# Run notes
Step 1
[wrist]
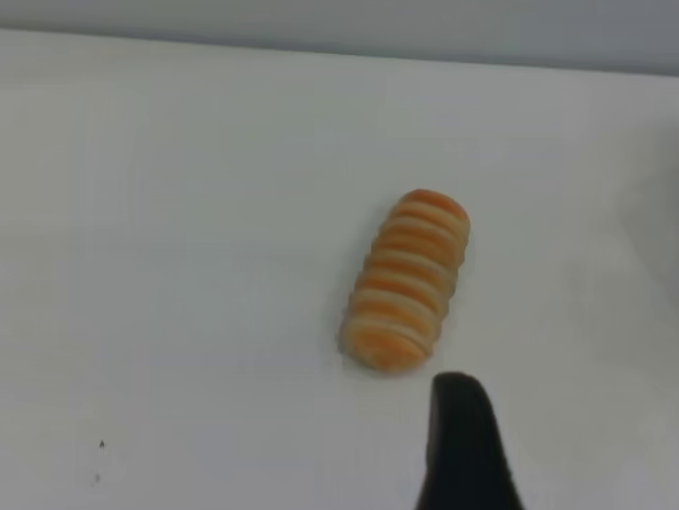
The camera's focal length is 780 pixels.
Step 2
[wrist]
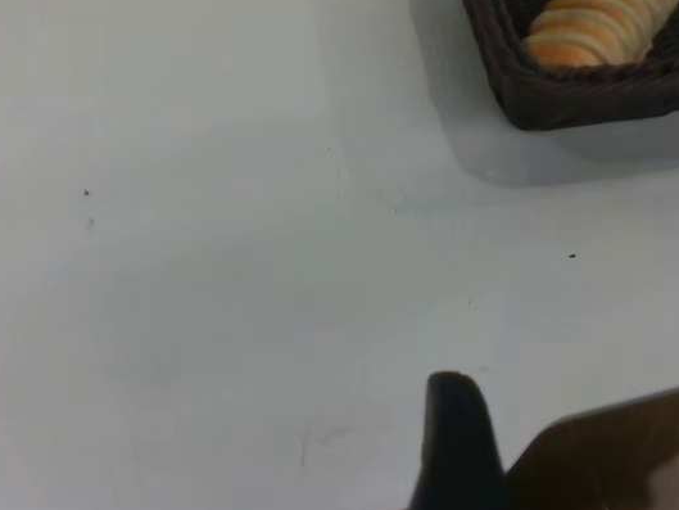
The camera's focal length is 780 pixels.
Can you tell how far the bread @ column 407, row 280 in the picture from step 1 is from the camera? Maybe 520 millimeters.
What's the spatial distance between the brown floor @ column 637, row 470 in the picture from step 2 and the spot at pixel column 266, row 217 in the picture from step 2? About 769 millimeters apart.
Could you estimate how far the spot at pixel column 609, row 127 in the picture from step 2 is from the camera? About 508 millimeters from the camera.
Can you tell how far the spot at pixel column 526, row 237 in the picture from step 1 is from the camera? It's 607 millimeters away.
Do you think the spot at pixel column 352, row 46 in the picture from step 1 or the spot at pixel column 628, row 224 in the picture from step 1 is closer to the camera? Should be the spot at pixel column 628, row 224 in the picture from step 1.
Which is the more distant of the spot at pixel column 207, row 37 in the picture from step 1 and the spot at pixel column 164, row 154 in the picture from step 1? The spot at pixel column 207, row 37 in the picture from step 1, it's more distant.
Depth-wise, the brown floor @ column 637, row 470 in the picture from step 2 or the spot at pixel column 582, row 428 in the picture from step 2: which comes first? That would be the spot at pixel column 582, row 428 in the picture from step 2.
